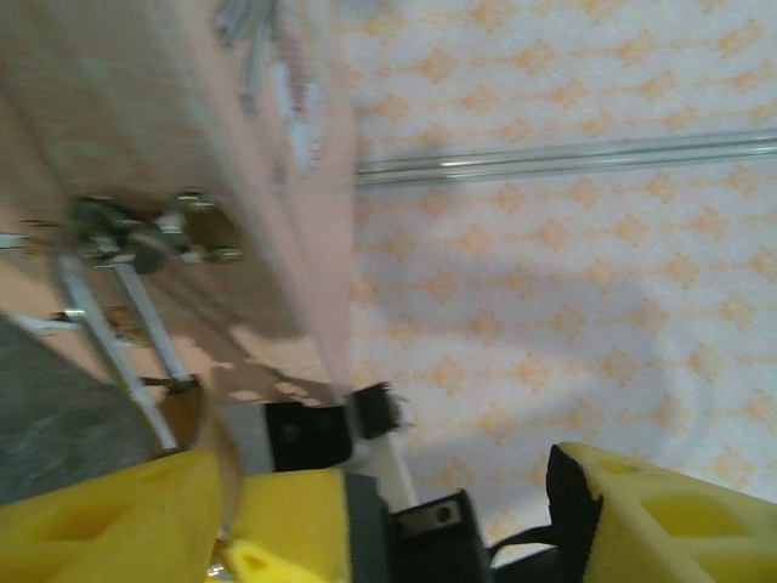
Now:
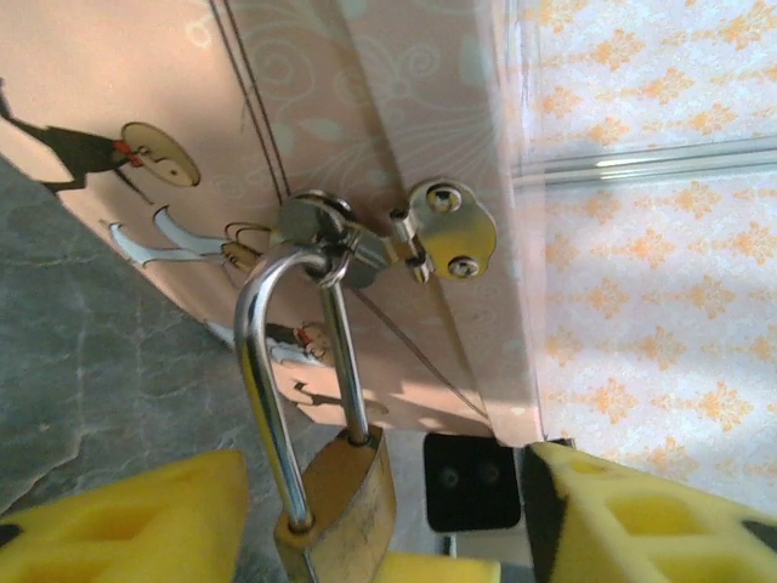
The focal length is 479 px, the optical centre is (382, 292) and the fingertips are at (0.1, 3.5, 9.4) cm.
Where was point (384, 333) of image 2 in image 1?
[180, 311]
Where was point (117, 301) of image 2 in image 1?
out of view
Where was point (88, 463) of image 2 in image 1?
out of view
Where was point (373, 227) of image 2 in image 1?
[146, 224]
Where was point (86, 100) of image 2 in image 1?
out of view
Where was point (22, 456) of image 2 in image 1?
out of view
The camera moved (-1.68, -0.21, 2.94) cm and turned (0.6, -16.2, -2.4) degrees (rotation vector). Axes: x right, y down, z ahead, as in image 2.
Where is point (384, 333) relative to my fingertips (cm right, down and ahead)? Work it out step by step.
In image 1: (180, 311)
Lens distortion: small
Without the rotation = (180, 311) rotated by (-0.6, 16.2, 2.4) degrees = (325, 309)
Shift in x = 325 - 384 = -59 px
Pixels from centre = 325 - 382 = -57 px
Depth = (focal length * move right - pixels from centre * move ahead) / shift = (479 * (-1.68) - (-57) * 2.94) / (-59) = (-804.72 - (-167.58)) / (-59) = -637.14 / (-59) = 10.8 cm
Right of the camera = (x - centre x) * depth / focal length = (384 - 382) * 10.8 / 479 = 0.0 cm
Down from the camera = (y - centre y) * depth / focal length = (333 - 292) * 10.8 / 479 = 0.9 cm
Offset = (right, down, depth) - fingertips = (0.0, 0.9, 10.8) - (0.1, 3.5, 9.4) = (-0.1, -2.6, 1.4) cm
Between the fingers? no
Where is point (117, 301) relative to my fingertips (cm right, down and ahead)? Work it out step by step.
In image 1: out of view, so can't triangulate
Estimated depth: about 10.5 cm
Right of the camera = (x - centre x) * depth / focal length = (117 - 382) * 10.5 / 479 = -5.8 cm
Down from the camera = (y - centre y) * depth / focal length = (301 - 292) * 10.5 / 479 = 0.2 cm
Offset = (right, down, depth) - fingertips = (-5.8, 0.2, 10.5) - (0.1, 3.5, 9.4) = (-5.9, -3.3, 1.1) cm
Between the fingers? no
